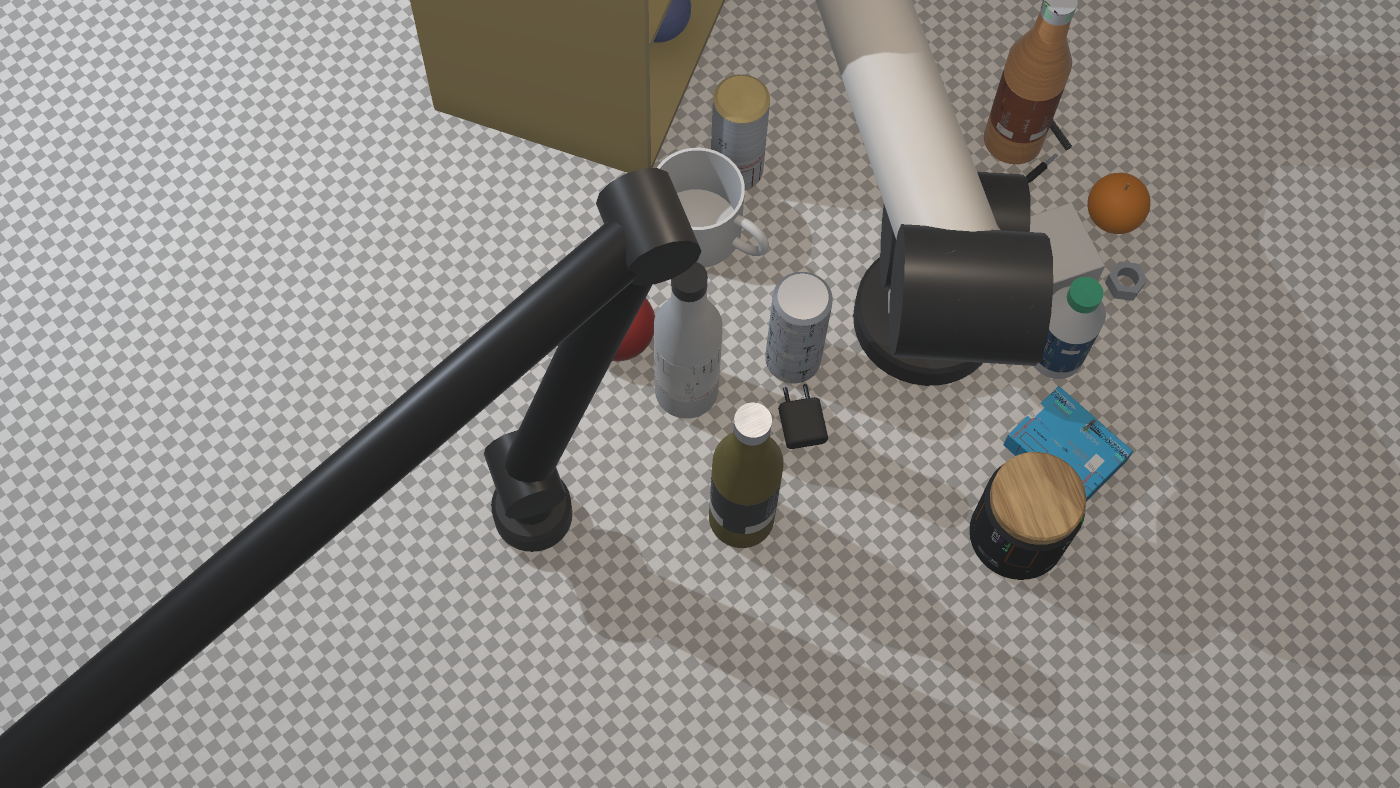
Is it more than 2 m from the camera to the plug at pixel column 802, row 421? True or false? -> false
Can you tell how far the jar at pixel column 1028, row 515 is from the camera? Answer in a sentence. -> The camera is 1.49 m from the jar at pixel column 1028, row 515.
does the camera sit more than 2 m from the bottle at pixel column 687, row 347
True or false? -> false
